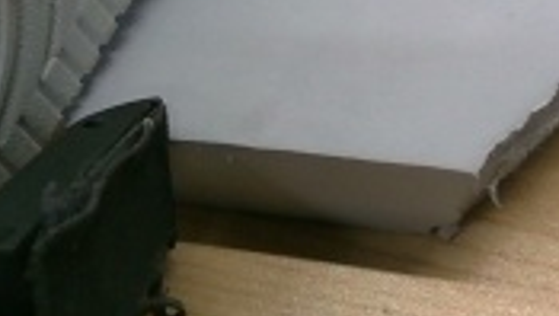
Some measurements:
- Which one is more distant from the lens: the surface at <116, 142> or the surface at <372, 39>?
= surface at <372, 39>
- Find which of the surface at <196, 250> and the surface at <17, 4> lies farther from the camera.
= surface at <196, 250>
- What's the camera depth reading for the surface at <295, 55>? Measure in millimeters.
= 106
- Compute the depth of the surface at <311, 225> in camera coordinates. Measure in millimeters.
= 111
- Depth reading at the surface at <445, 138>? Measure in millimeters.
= 92
